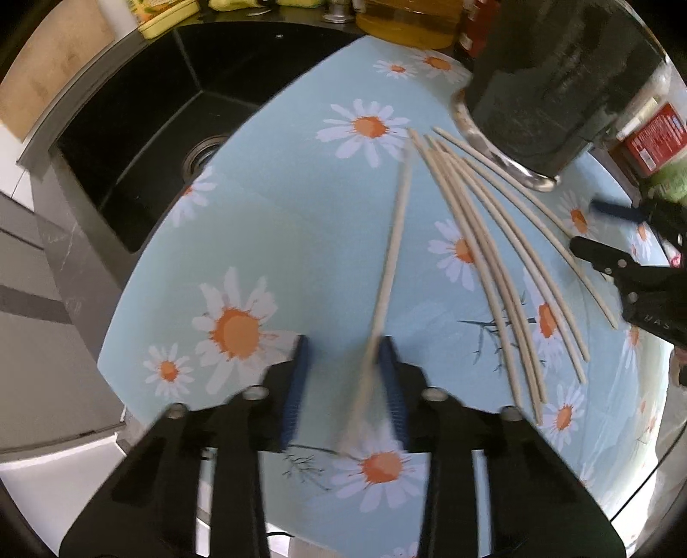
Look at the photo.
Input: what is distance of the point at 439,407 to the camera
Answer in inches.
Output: 2.8
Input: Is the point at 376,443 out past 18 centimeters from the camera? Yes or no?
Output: No.
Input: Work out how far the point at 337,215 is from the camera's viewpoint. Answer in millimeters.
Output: 143
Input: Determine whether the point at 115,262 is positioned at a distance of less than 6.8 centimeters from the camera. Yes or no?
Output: No.
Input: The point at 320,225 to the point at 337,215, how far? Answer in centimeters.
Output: 1.1
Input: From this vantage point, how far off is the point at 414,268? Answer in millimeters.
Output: 138
